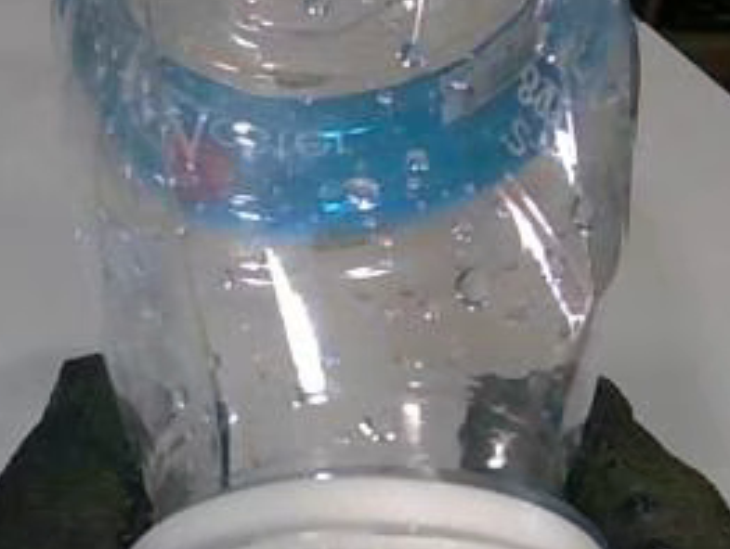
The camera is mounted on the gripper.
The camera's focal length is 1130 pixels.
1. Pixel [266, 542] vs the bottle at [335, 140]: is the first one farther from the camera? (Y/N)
N
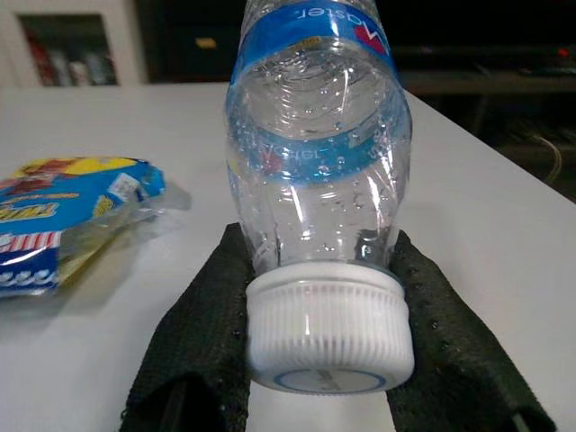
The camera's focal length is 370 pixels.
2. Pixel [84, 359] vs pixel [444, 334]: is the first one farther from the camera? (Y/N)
Y
